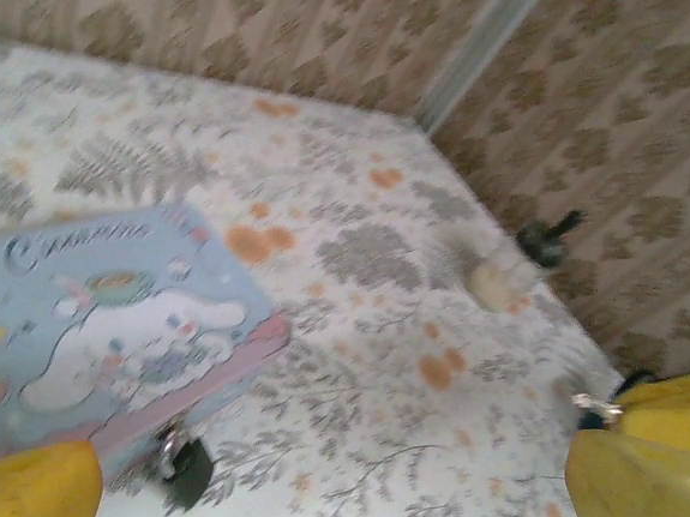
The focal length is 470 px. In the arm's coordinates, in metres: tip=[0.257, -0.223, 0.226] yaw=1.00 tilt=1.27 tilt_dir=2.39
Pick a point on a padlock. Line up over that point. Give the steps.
Padlock: pixel (185, 468)
Going straight down, the gripper lands: below the picture
Gap right in the picture ≈ 0.010 m
Gap up in the picture ≈ 0.070 m
Picture right, in the arm's axes = (cos(yaw), sin(yaw)) = (cos(1.00), sin(1.00)) = (0.540, 0.841)
Picture up, in the arm's axes = (-sin(yaw), cos(yaw)) = (-0.841, 0.540)
Move = gap right * picture right + gap up * picture up = 0.010 * (0.540, 0.841) + 0.070 * (-0.841, 0.540) = (-0.053, 0.046) m
New position = tip + move = (0.257, -0.223) + (-0.053, 0.046) = (0.204, -0.177) m
Distance to move = sqrt((-0.053)^2 + 0.046^2) = 0.070 m
Lined up to begin with (within 0.02 m)? 0.070 >= 0.02, so no
